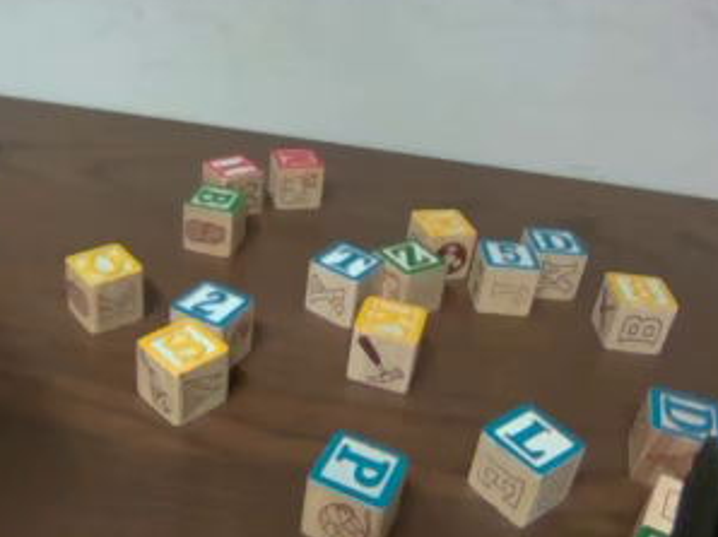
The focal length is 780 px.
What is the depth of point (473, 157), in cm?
60.9
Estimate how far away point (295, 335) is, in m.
0.405
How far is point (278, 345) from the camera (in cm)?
39.6
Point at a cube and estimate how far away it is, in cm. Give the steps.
Pixel: (531, 453)
Opposite edges: (484, 428), (565, 497)
Size in pixels = sqrt((565 - 484)**2 + (497 - 428)**2) = 106 px
Actual size ~ 4.3 cm
Depth = focal length * actual size / size in pixels = 780 * 4.3 / 106 = 31.6 cm
